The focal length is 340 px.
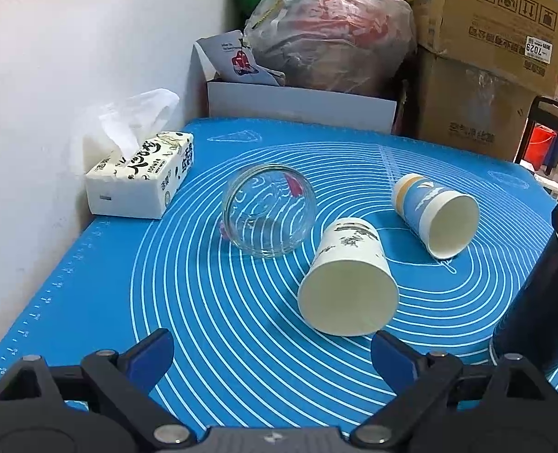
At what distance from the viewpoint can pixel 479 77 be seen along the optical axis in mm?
552

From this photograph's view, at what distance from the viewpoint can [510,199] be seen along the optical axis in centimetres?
44.8

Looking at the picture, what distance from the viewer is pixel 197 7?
0.546 metres

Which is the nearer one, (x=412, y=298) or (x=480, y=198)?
(x=412, y=298)

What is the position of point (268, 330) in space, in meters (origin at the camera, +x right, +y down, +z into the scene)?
(-0.008, 0.075, 0.242)

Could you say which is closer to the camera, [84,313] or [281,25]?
[84,313]

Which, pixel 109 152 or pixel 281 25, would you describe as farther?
pixel 281 25

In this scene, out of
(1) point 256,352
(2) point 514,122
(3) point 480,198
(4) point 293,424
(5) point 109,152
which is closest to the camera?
(4) point 293,424

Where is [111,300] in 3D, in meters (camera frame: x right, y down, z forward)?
(-0.137, 0.059, 0.253)

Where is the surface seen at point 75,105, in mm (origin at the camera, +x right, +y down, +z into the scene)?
(-211, -130, 299)

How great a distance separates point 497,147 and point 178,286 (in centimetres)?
68.7

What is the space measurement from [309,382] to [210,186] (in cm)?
27.2

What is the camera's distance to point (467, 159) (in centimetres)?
56.0

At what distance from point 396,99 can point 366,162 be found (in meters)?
0.227

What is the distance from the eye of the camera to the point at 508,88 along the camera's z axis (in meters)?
0.545

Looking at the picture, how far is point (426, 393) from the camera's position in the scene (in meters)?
0.069

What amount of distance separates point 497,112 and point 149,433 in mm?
762

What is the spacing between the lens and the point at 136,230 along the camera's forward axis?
0.331 meters

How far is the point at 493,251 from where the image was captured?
0.335 meters

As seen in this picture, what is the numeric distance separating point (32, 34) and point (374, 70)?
0.578 m

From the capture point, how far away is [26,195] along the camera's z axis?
25.0cm

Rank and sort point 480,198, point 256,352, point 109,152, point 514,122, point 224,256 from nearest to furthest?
1. point 256,352
2. point 224,256
3. point 109,152
4. point 480,198
5. point 514,122

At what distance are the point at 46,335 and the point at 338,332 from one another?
0.228 m
